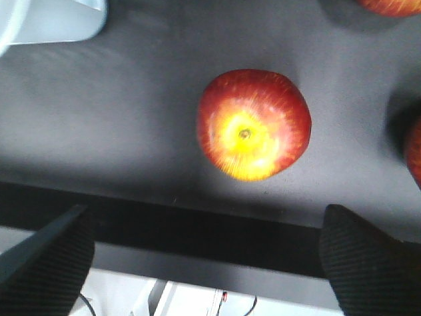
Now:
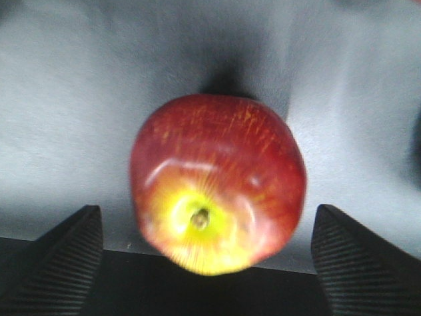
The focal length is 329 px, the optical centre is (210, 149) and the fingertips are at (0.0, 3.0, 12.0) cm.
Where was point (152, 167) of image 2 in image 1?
[217, 101]
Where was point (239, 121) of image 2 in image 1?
[270, 76]
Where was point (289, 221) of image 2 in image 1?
[300, 136]
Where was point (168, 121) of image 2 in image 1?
[227, 77]
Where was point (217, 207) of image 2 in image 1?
[256, 125]
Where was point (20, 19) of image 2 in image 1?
[124, 28]
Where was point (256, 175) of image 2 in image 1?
[281, 104]
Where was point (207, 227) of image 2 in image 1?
[249, 138]
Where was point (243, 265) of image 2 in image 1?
[269, 169]
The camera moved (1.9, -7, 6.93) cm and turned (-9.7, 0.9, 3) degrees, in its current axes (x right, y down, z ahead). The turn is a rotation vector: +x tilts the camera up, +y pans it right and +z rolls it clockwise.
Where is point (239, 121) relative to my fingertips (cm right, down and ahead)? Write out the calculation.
Same point in image 1: (270, 76)
Lens distortion: small
Without the rotation = (270, 76) rotated by (9.7, -0.9, -3) degrees = (262, 12)
Parallax in y = 12 - 121 = -109 px
Pixels from centre = 12 - 149 = -137 px
Depth = (focal length * move down - pixels from centre * move ahead) / parallax = (329 * (-7) - (-137) * 6.93) / (-109) = (-2303 - (-949.41)) / (-109) = -1353.59 / (-109) = 12.4 cm
Right of the camera = (x - centre x) * depth / focal length = (239 - 210) * 12.4 / 329 = 1.1 cm
Down from the camera = (y - centre y) * depth / focal length = (121 - 149) * 12.4 / 329 = -1.1 cm
Offset = (right, down, depth) - fingertips = (1.1, -1.1, 12.4) - (0.0, 3.0, 12.0) = (1.1, -4.1, 0.4) cm
Would the fingertips close on that exact spot? no
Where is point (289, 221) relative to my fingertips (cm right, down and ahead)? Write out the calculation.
Same point in image 1: (300, 136)
Lens distortion: small
Without the rotation = (300, 136) rotated by (9.7, -0.9, -3) degrees = (294, 75)
Parallax in y = 75 - 221 = -146 px
Pixels from centre = 75 - 149 = -74 px
Depth = (focal length * move down - pixels from centre * move ahead) / parallax = (329 * (-7) - (-74) * 6.93) / (-146) = (-2303 - (-512.82)) / (-146) = -1790.18 / (-146) = 12.3 cm
Right of the camera = (x - centre x) * depth / focal length = (289 - 210) * 12.3 / 329 = 3.0 cm
Down from the camera = (y - centre y) * depth / focal length = (221 - 149) * 12.3 / 329 = 2.7 cm
Offset = (right, down, depth) - fingertips = (3.0, 2.7, 12.3) - (0.0, 3.0, 12.0) = (3.0, -0.3, 0.3) cm
Would the fingertips close on that exact spot? maybe
